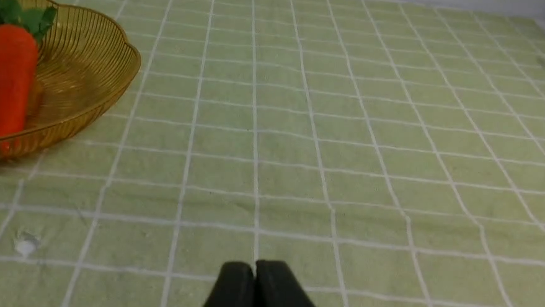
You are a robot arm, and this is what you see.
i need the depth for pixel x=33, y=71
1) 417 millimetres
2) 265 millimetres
1) 417 millimetres
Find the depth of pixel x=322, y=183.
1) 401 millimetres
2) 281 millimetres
1) 401 millimetres
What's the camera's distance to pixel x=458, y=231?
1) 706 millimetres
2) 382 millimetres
2) 382 millimetres
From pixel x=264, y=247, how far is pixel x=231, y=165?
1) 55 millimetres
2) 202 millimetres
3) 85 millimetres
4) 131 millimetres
3) 85 millimetres
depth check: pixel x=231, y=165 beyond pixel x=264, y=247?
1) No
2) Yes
2) Yes
